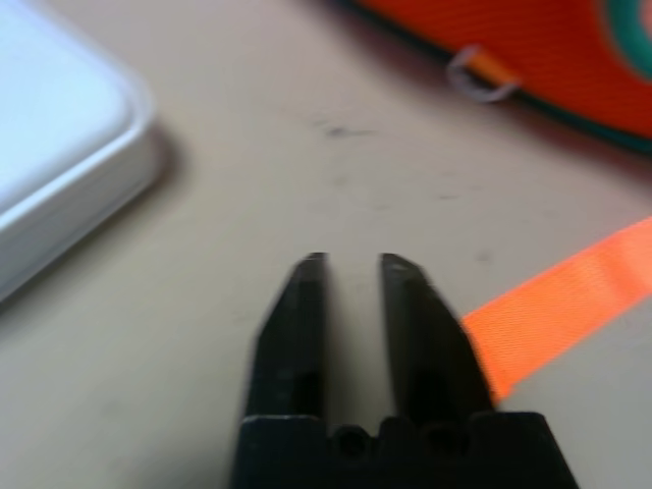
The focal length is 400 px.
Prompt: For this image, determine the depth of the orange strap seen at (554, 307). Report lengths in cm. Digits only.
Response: 14.8

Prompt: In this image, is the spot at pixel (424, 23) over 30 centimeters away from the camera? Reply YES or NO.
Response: NO

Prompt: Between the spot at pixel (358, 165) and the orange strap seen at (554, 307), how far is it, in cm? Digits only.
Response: 9.2

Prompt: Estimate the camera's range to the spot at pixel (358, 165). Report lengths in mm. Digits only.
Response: 160

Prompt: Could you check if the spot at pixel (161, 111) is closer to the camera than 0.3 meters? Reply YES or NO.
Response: YES

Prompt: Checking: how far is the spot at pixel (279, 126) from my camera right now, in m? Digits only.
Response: 0.162

